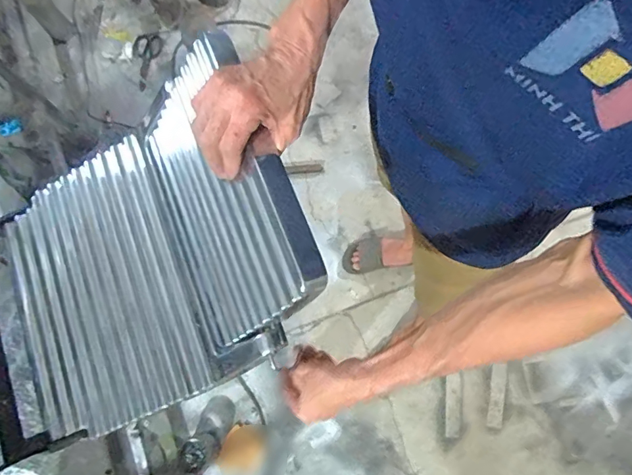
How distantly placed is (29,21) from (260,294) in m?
1.745

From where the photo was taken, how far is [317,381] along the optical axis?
1.619 feet

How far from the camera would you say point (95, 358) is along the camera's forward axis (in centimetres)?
62.9

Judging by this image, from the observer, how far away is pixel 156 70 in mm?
1746

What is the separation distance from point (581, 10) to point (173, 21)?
1740 mm

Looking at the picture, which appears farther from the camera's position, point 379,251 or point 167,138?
point 379,251

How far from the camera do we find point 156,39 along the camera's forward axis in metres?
1.736

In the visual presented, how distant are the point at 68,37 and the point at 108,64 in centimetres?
19.3

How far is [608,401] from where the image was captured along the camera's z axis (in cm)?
129.6

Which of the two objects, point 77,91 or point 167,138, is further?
point 77,91

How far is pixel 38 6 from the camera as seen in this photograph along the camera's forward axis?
5.608 feet

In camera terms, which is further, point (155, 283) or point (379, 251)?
point (379, 251)

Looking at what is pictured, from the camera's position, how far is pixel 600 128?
0.719 ft

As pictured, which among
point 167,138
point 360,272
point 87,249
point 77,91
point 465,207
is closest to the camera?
point 465,207

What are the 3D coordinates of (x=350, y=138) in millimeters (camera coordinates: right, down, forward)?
(122, -342, 1550)

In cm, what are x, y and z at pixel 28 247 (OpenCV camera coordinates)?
(-43.6, 1.5, 70.4)

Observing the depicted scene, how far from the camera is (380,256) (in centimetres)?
145.9

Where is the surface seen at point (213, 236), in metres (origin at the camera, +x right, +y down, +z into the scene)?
(-0.121, -0.001, 0.538)

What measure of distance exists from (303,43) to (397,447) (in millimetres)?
1196

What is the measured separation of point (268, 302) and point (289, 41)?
254 mm

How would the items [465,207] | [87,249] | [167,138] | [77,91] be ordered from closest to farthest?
[465,207] < [167,138] < [87,249] < [77,91]

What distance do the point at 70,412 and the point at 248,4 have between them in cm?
160.2

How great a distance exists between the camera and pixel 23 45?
1.631 metres
